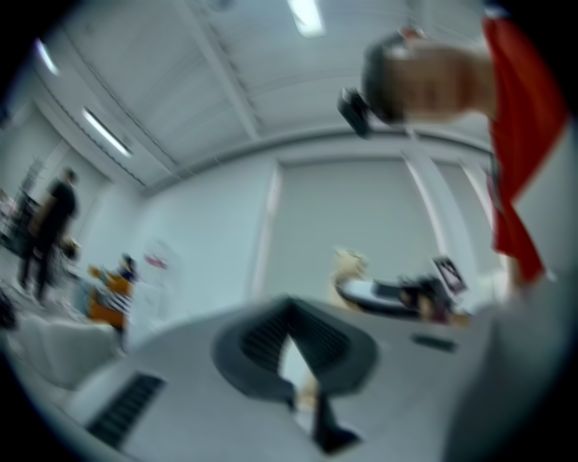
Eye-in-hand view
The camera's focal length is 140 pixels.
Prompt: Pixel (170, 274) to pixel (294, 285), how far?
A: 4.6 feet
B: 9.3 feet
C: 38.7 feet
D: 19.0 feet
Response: A

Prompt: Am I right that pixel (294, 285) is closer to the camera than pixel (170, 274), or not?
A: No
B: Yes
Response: B

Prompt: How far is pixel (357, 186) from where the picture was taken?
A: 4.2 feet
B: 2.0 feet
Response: A

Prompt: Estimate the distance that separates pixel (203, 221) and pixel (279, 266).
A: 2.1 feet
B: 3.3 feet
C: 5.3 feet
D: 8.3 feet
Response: B

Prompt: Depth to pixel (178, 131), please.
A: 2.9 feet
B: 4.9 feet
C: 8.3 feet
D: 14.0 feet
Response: B

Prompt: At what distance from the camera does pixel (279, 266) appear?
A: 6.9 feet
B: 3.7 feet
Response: B

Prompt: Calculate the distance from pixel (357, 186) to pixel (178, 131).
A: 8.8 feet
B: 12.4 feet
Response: A

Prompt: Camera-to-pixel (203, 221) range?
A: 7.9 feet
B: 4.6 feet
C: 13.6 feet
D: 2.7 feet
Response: B

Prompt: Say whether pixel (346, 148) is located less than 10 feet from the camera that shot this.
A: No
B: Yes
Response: B

